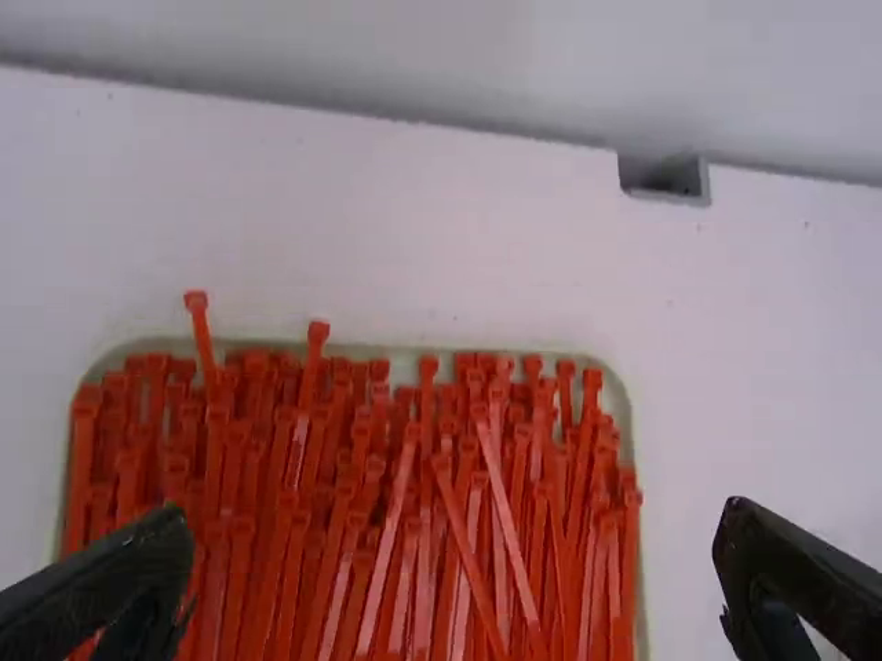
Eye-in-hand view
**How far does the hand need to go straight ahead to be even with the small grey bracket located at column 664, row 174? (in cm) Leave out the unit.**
31.7

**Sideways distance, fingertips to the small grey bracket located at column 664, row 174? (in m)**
right 0.148

